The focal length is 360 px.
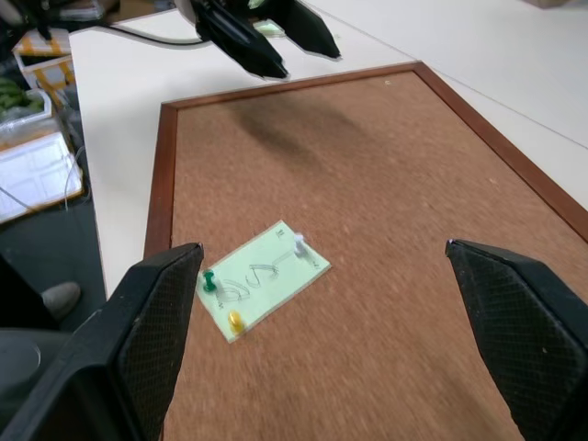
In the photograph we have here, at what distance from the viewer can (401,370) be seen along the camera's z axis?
0.176m

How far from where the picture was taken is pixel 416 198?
0.258m

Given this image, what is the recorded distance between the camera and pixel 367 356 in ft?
0.594

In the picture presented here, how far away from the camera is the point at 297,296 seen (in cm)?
20.8

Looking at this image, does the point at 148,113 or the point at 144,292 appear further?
the point at 148,113

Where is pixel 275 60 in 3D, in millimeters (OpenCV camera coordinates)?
(-10, -115, 258)

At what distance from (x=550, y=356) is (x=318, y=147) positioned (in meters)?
0.261

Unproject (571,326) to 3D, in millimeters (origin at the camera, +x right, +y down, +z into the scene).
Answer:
(47, 18, 60)

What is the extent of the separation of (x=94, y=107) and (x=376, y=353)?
403 mm

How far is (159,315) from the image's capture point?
0.071m

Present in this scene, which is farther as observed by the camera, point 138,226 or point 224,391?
point 138,226

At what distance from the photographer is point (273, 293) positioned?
0.211 m

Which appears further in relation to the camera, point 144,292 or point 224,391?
point 224,391

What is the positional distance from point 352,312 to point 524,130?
253mm

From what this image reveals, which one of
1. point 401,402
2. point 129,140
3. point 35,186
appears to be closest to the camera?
point 401,402

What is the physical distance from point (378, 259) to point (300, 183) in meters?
0.089

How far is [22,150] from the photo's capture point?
4.839 ft

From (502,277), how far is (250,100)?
1.111 ft

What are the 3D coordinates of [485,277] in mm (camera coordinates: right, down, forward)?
(46, 14, 85)

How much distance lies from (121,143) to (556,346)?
374 mm

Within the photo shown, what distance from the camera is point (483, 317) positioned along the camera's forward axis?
85 mm

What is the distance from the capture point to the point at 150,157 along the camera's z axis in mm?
334

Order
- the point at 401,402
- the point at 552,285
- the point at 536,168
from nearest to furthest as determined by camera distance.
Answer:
1. the point at 552,285
2. the point at 401,402
3. the point at 536,168
